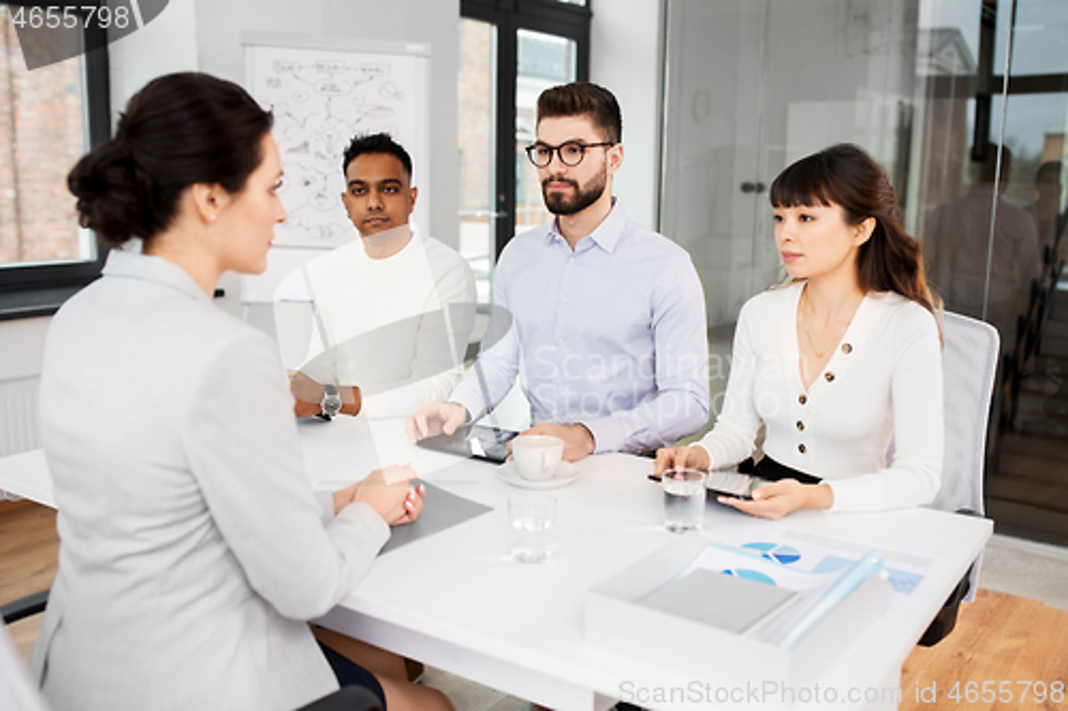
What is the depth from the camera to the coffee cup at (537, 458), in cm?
164.2
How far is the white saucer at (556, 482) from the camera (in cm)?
167.4
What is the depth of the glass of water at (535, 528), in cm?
131.7
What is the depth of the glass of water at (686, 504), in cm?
142.3
